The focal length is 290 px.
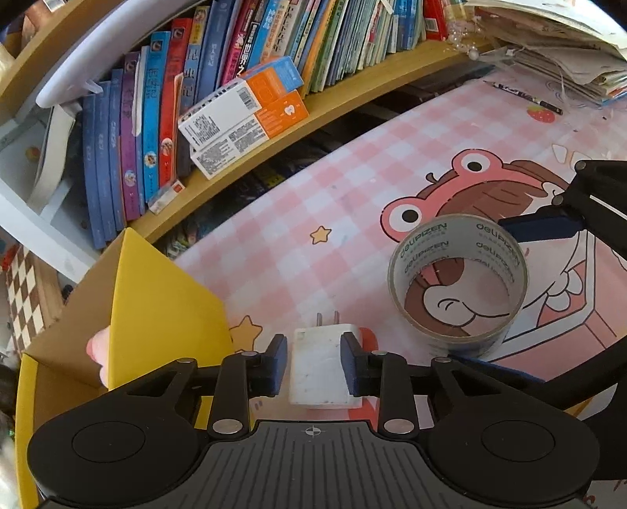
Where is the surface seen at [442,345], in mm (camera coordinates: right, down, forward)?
(67, 40, 139)

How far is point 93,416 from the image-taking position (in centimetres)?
5.0

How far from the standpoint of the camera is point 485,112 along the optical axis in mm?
265

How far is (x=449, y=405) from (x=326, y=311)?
0.154 m

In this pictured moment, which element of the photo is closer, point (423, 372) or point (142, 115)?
point (423, 372)

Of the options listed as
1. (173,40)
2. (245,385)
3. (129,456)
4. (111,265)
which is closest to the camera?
(129,456)

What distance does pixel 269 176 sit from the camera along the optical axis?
45.8 cm

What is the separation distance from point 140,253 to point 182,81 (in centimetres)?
24.4

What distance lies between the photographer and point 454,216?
0.164m

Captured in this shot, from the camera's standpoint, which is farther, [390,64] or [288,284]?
[390,64]

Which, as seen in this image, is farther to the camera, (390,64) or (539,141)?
(390,64)

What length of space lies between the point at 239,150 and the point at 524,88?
39.2 cm

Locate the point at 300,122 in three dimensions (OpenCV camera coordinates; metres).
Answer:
(-0.016, -0.175, 0.316)

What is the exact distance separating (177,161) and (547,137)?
447mm

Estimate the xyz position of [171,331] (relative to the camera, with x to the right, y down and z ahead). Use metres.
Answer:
(-0.090, 0.039, 0.166)

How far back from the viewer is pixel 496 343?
5.50 inches

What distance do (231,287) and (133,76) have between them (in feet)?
0.938

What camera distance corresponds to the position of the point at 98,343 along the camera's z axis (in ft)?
0.608

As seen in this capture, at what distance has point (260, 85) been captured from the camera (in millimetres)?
271

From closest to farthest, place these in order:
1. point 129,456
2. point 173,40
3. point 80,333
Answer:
point 129,456 < point 80,333 < point 173,40

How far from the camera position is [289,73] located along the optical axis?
0.273 meters

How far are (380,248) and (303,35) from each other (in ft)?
0.972

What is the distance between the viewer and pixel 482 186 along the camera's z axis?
0.218m
